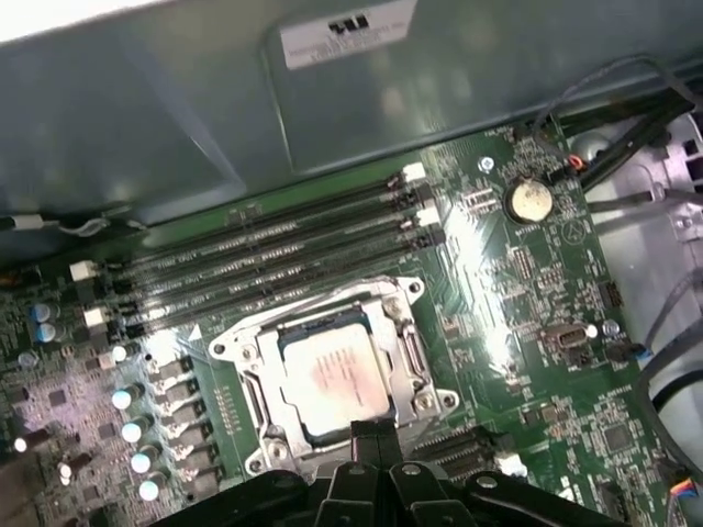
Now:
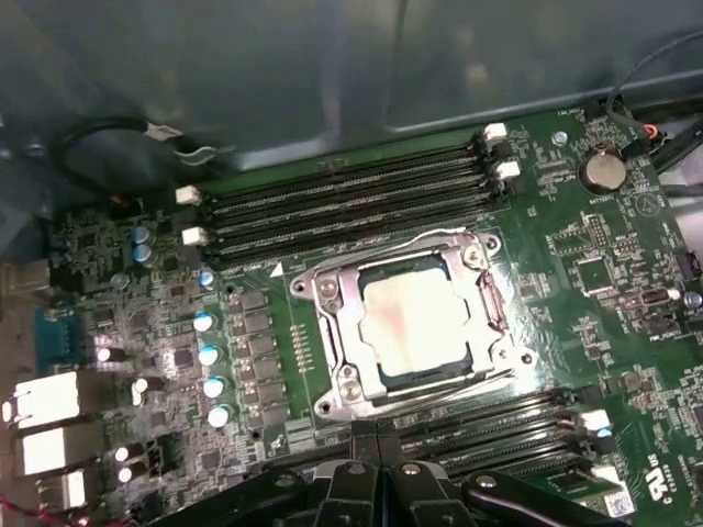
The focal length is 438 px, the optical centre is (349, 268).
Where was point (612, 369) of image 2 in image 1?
[531, 402]
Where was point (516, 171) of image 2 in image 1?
[435, 218]
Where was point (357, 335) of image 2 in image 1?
[280, 397]
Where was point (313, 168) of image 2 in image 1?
[223, 218]
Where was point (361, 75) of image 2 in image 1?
[250, 148]
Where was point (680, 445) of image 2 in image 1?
[590, 465]
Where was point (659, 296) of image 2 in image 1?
[576, 336]
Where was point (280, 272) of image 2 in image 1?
[198, 335]
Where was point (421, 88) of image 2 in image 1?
[324, 143]
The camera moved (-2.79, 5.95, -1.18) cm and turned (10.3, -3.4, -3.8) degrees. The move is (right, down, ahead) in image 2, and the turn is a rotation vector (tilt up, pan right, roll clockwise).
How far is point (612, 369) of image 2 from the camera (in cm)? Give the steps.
In image 1: (531, 402)
Lens distortion: small
With the camera's turn undone = (531, 402) rotated by (-10.3, 3.4, 3.8) degrees = (565, 514)
Disparity in y = 514 − 369 = 145 px
Pixels from centre = 514 − 268 = 246 px
Depth = (focal length × move down − pixels from centre × move ahead) ÷ disparity = (438 × 5.95 − 246 × (-1.18)) ÷ 145 = (2606.1 − (-290.28)) ÷ 145 = 2896.38 ÷ 145 = 20.0 cm
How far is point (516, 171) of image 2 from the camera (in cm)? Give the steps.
In image 1: (435, 218)
Lens distortion: small
With the camera's turn undone = (435, 218) rotated by (-10.3, 3.4, 3.8) degrees = (463, 304)
Disparity in y = 304 − 171 = 133 px
Pixels from centre = 304 − 268 = 36 px
Depth = (focal length × move down − pixels from centre × move ahead) ÷ disparity = (438 × 5.95 − 36 × (-1.18)) ÷ 133 = (2606.1 − (-42.48)) ÷ 133 = 2648.58 ÷ 133 = 19.9 cm
